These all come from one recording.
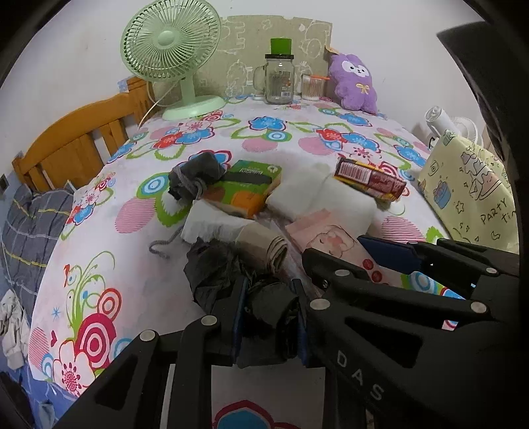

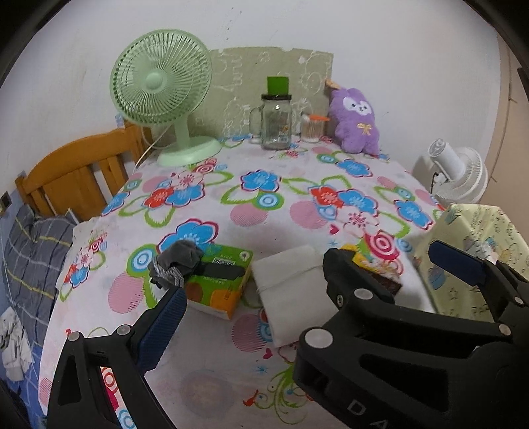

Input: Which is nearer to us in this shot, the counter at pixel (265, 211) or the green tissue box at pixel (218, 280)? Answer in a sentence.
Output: Of the counter at pixel (265, 211) and the green tissue box at pixel (218, 280), the lower depth value goes to the green tissue box.
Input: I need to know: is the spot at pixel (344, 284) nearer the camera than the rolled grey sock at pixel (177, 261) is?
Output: Yes
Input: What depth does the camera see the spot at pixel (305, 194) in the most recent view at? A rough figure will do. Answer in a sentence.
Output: The camera is separated from the spot at pixel (305, 194) in the most recent view by 13in.
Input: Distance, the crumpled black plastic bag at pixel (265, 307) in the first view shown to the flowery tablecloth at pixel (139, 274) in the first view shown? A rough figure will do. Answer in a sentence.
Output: The crumpled black plastic bag at pixel (265, 307) in the first view shown and the flowery tablecloth at pixel (139, 274) in the first view shown are 5in apart.
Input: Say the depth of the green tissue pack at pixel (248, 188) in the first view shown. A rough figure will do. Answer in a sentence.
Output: Seen from the camera, the green tissue pack at pixel (248, 188) in the first view shown lies at a depth of 7in.
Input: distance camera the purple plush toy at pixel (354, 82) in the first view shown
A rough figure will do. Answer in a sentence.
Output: The depth of the purple plush toy at pixel (354, 82) in the first view shown is 16in.
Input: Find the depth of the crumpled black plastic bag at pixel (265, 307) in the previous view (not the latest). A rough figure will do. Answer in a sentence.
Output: Seen from the camera, the crumpled black plastic bag at pixel (265, 307) in the previous view (not the latest) lies at a depth of 4in.
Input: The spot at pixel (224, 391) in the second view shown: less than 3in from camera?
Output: No
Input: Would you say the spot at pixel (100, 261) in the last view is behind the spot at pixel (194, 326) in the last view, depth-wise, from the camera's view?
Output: Yes
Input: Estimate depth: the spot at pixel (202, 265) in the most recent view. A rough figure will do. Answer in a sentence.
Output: The camera's distance to the spot at pixel (202, 265) in the most recent view comes out to 8in.
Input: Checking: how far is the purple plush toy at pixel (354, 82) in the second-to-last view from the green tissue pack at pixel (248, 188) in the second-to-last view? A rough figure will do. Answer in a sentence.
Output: The real-world distance between the purple plush toy at pixel (354, 82) in the second-to-last view and the green tissue pack at pixel (248, 188) in the second-to-last view is approximately 20in.
